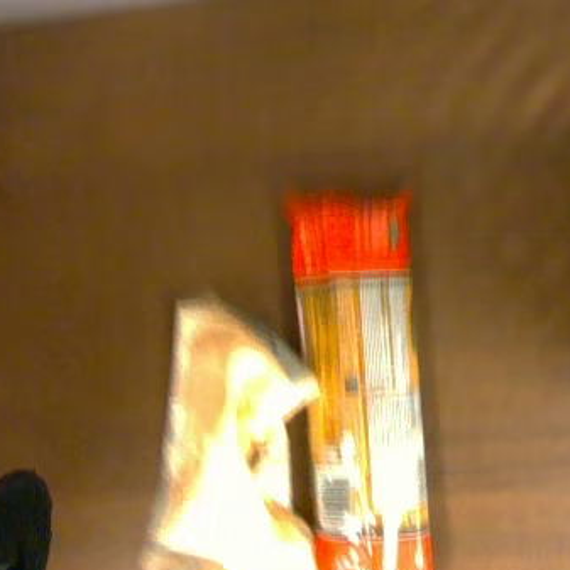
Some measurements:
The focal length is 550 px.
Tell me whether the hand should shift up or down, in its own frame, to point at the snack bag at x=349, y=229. down
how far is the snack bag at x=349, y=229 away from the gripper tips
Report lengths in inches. approximately 12.5 inches
